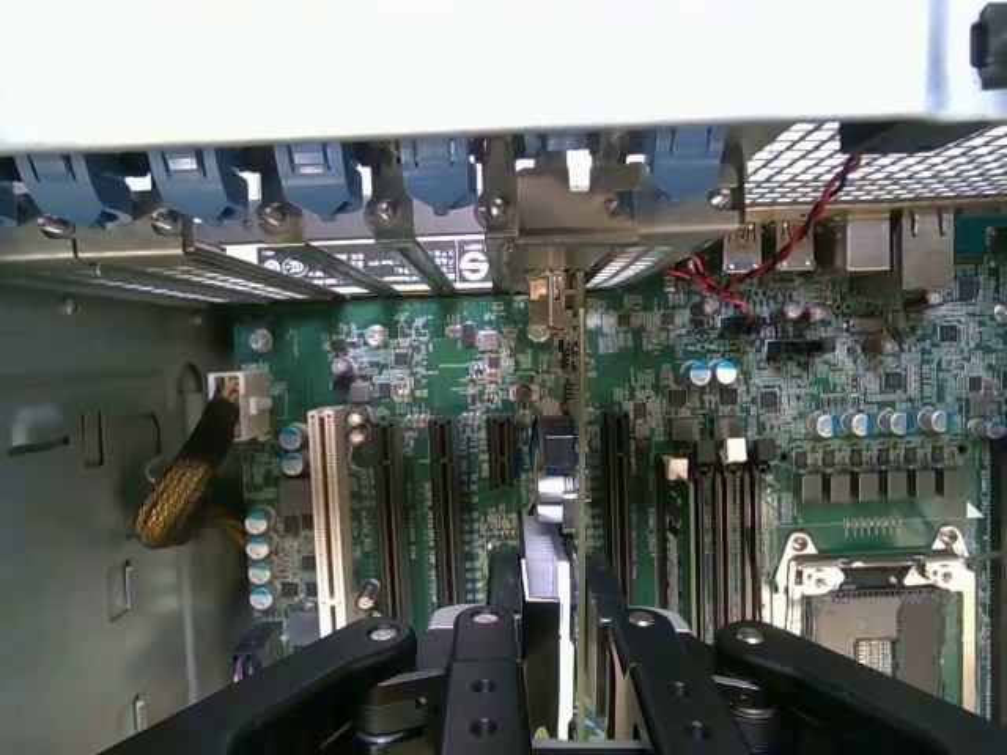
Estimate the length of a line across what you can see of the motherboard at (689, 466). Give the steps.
Actual size ≈ 27.4 cm
Edge pixels: (244, 466), (992, 466)
Size in the image = 992 − 244 = 748 px
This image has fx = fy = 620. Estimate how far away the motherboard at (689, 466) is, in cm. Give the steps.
Distance = focal length × actual size ÷ size in the image = 620 × 27.4 ÷ 748 = 22.7 cm
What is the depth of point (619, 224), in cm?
11.3
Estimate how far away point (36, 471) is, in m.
0.138
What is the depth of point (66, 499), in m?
0.148
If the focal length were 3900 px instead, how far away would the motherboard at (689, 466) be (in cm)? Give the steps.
Distance = focal length × actual size ÷ size in the image = 3900 × 27.4 ÷ 748 = 142.9 cm
